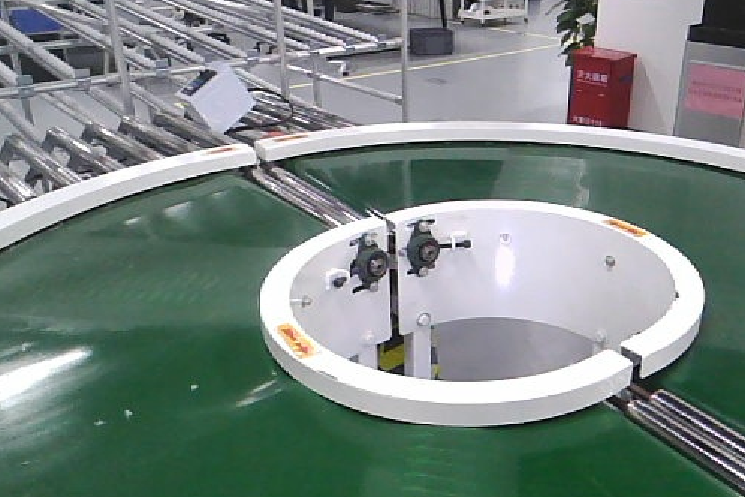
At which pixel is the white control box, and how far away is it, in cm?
(222, 98), 204.5 cm
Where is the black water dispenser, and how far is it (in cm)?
(744, 78), 324.9 cm
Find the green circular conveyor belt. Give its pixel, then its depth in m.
(132, 401), 0.883 m
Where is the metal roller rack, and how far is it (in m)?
(123, 51), 2.343 m
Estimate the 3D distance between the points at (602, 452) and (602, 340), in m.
0.545
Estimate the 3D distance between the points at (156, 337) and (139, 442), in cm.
22.4
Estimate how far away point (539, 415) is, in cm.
82.0
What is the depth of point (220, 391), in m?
0.906
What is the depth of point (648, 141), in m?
1.711
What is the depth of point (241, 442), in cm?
81.0
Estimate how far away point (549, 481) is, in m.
0.753
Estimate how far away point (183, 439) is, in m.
0.820
